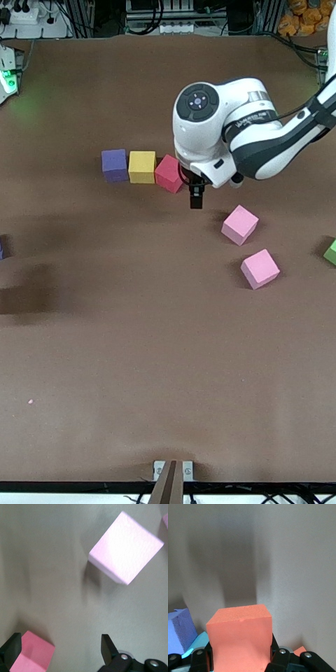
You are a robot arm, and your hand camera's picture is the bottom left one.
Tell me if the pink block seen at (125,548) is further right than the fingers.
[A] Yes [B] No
A

